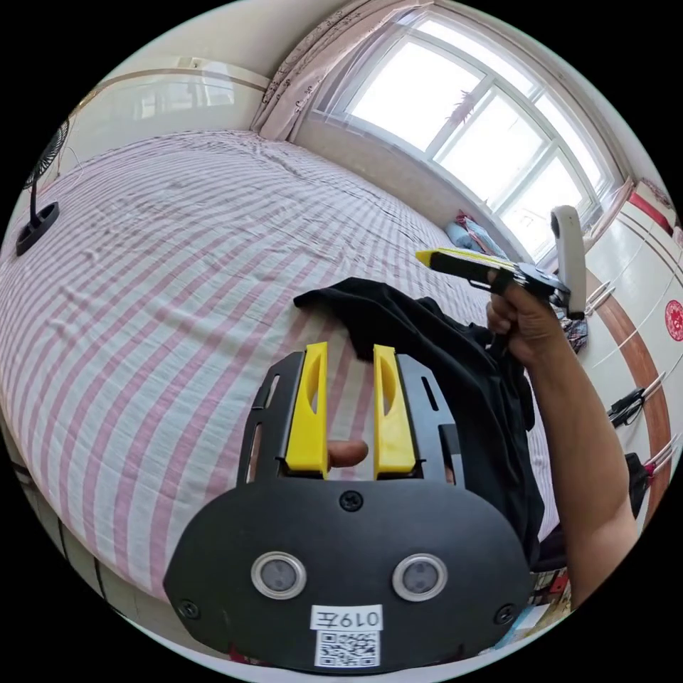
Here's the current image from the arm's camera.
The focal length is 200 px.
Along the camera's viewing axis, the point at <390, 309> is 33 cm out.
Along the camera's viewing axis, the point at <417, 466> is 6 cm out.
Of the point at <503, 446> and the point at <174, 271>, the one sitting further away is the point at <503, 446>.
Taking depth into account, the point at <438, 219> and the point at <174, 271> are 222 cm apart.
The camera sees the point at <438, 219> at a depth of 167 cm.
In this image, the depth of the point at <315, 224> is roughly 49 cm.
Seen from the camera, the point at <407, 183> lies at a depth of 148 cm.
